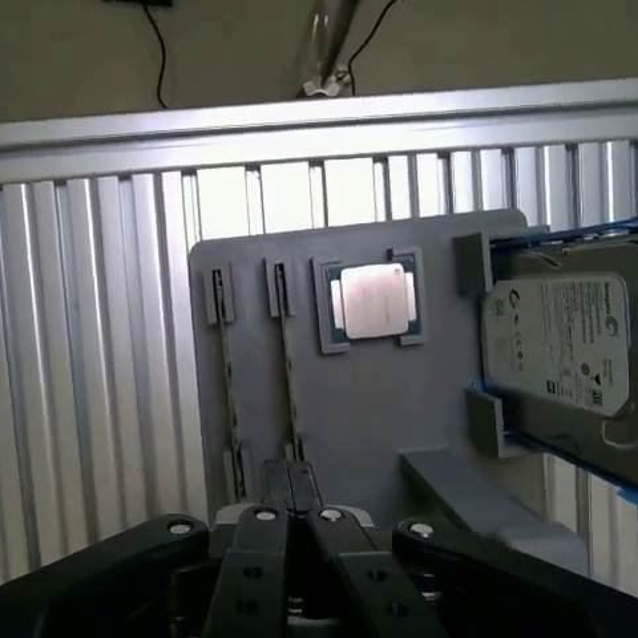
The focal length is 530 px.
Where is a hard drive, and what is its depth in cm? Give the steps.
Position in the image: (576, 311)
Edge pixels: (574, 239), (574, 461)
Apparent size = 461 - 239 = 222 px
Physical size ≈ 10.2 cm
Depth = focal length · physical size / apparent size = 530 · 10.2 / 222 = 24.4 cm
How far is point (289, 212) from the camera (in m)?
0.325
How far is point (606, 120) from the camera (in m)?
0.324
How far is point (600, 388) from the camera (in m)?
0.216
